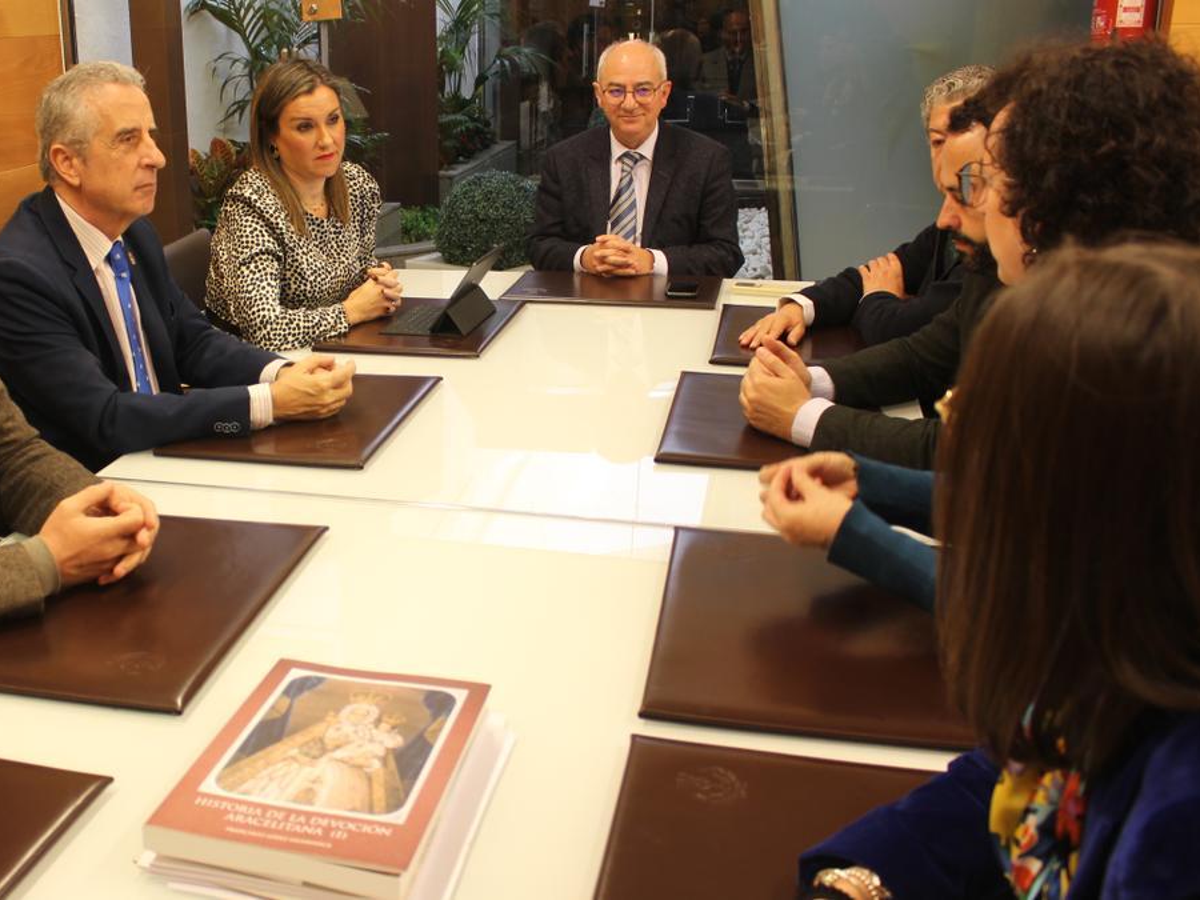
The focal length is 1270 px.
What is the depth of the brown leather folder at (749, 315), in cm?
274.2
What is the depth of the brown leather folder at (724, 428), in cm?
208.6
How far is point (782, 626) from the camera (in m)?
1.341
